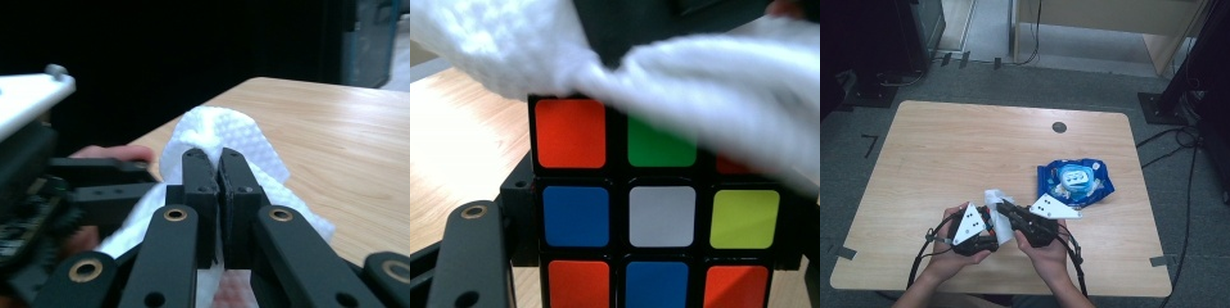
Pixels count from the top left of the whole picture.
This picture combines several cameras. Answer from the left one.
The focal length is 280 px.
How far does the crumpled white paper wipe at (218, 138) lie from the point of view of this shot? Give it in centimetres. That's 11.1 cm.
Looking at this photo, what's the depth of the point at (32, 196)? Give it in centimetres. Looks like 11.8 cm.
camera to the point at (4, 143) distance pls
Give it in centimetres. It's roughly 9.1 cm from the lens.
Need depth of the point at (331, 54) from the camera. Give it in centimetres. 132.0 cm or so.
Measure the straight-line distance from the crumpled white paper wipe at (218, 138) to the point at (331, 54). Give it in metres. They're about 1.414 m apart.
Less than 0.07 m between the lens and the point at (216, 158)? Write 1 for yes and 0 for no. 0
